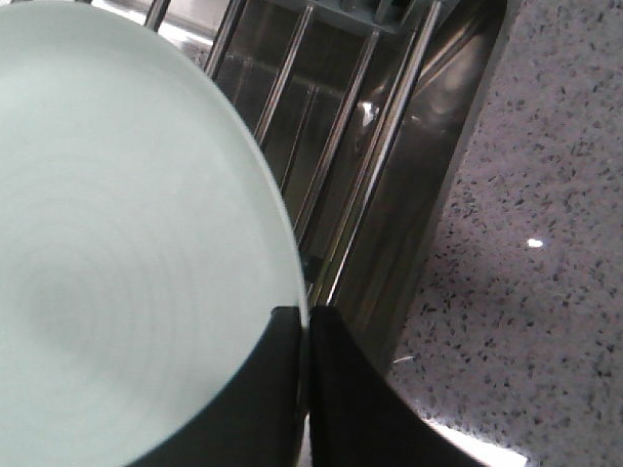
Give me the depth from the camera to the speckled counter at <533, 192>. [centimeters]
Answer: 18.6cm.
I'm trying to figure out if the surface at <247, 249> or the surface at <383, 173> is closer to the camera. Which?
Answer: The surface at <247, 249>.
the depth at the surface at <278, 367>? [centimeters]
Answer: 8.8cm.
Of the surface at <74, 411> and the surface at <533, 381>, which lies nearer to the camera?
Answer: The surface at <74, 411>.
